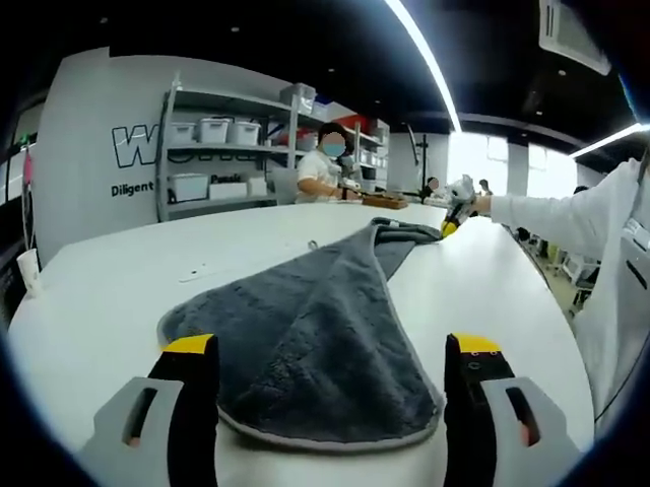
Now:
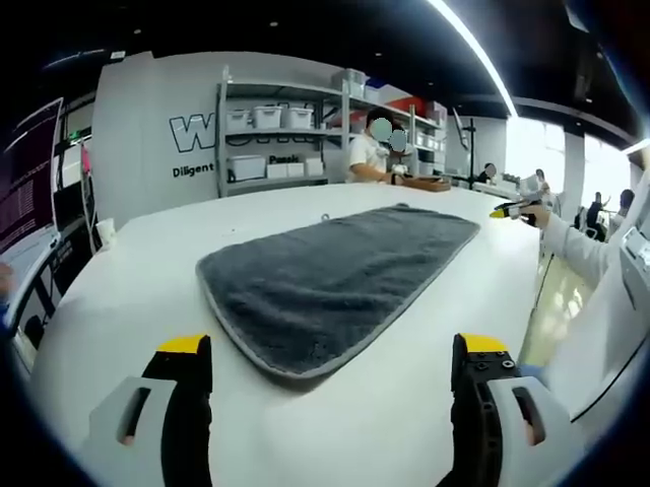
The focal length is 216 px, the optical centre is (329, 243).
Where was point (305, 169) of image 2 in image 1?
[248, 190]
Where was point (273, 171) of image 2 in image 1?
[216, 192]
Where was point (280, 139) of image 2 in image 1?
[223, 156]
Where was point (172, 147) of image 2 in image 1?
[112, 162]
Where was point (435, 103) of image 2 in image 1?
[378, 121]
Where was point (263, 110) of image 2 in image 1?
[210, 122]
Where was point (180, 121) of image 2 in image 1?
[122, 131]
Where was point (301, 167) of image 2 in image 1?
[244, 188]
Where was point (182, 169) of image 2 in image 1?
[121, 188]
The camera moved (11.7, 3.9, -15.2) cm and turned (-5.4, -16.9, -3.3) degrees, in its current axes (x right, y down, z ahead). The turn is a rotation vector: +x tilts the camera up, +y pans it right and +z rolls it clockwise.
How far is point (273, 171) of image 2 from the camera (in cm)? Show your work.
In image 1: (216, 192)
Lens distortion: too large to triangulate
Estimated depth ≈ 232.4 cm
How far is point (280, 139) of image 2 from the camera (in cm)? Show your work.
In image 1: (223, 156)
Lens distortion: too large to triangulate
Estimated depth ≈ 265.9 cm
